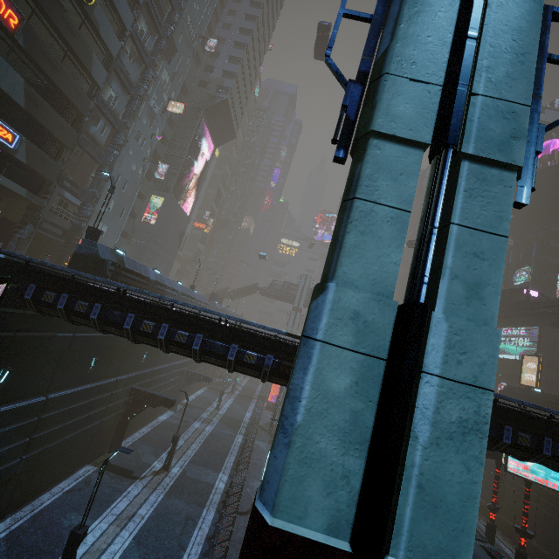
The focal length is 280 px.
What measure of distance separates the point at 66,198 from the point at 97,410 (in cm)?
1998

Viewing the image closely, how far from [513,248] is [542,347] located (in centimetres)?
2243

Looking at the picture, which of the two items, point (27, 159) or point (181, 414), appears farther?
point (181, 414)

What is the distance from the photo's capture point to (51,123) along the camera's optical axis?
65.7 feet

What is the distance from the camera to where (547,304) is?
110 ft

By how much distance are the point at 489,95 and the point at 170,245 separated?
1860 inches

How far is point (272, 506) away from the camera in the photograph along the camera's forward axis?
274 cm

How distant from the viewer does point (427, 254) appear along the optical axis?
122 inches

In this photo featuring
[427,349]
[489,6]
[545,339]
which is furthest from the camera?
[545,339]

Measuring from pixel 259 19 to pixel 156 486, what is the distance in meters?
66.6

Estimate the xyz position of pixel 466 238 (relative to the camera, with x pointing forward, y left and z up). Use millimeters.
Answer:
(3291, -2206, 478)

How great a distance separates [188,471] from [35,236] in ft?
77.7

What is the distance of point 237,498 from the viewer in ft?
62.6

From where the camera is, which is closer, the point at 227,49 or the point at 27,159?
the point at 27,159

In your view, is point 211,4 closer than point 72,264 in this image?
No

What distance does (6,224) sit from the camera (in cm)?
2188

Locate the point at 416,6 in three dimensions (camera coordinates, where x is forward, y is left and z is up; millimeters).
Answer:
(3916, -1915, 3824)

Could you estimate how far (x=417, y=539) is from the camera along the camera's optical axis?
265 centimetres

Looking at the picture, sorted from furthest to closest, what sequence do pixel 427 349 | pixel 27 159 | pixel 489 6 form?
1. pixel 27 159
2. pixel 489 6
3. pixel 427 349

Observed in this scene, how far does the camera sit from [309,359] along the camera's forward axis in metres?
3.02

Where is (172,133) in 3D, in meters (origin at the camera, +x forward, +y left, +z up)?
(43.16, 16.52, 22.59)

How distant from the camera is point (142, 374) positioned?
2341cm

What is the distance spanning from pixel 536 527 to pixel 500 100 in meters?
42.1
